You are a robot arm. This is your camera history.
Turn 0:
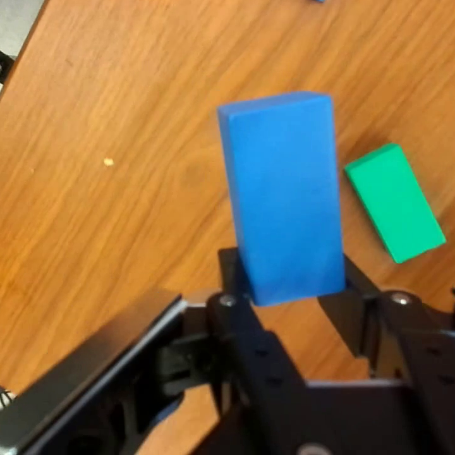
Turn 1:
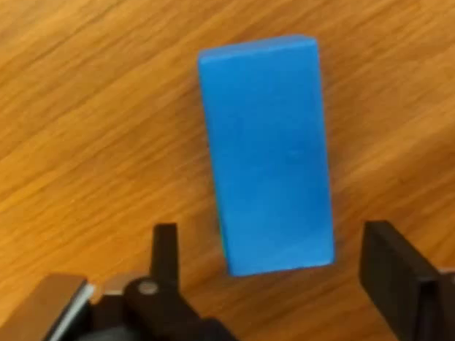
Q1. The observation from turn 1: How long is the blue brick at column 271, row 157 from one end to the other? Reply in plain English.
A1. That's around 68 mm.

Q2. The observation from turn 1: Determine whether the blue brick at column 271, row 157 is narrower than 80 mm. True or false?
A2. true

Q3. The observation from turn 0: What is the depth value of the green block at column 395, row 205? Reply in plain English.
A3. Its depth is about 242 mm.

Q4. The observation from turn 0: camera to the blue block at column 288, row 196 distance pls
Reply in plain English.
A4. Looks like 138 mm.

